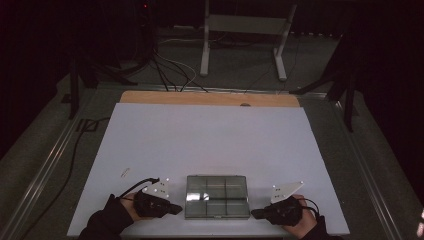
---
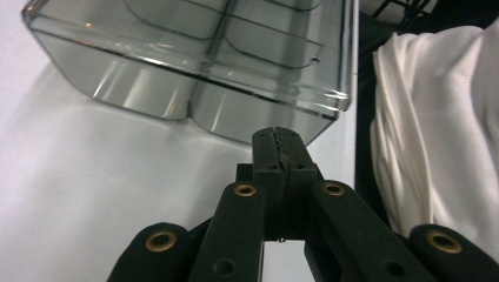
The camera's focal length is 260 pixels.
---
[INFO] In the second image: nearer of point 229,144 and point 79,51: point 79,51
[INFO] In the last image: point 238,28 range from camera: 17.4 cm
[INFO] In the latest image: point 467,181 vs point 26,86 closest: point 26,86
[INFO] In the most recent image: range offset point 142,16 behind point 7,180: 5.0 cm
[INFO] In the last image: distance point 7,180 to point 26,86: 5.0 cm
